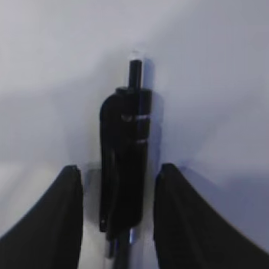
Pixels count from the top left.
The sideways and vertical offset from the gripper's axis to the black pen at [122, 157] is 0.1 in to the right and 0.3 in up.
